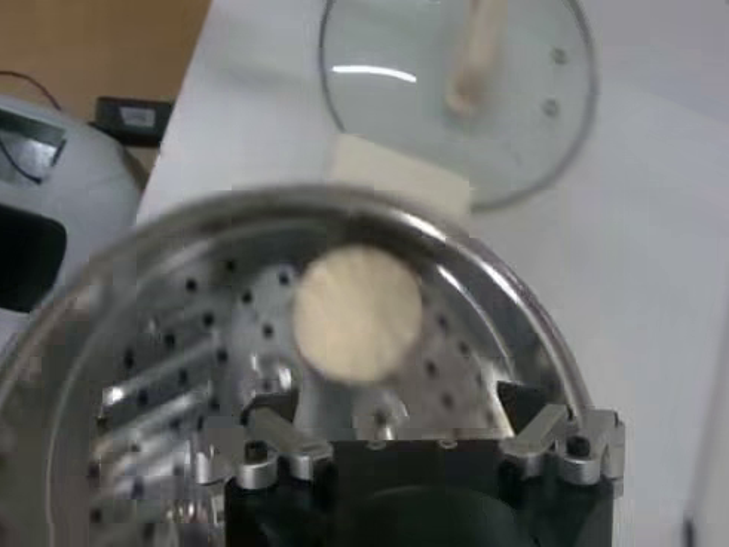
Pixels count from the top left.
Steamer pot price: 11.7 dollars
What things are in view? Metal steamer, round pale bun, glass lid, black gripper
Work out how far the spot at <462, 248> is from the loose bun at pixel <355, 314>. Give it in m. roughly 0.069 m
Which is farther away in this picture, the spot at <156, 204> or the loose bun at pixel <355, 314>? the spot at <156, 204>
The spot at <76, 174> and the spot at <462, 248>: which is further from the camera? the spot at <76, 174>
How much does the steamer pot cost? 11.7 dollars
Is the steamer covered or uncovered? The steamer is uncovered.
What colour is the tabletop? White
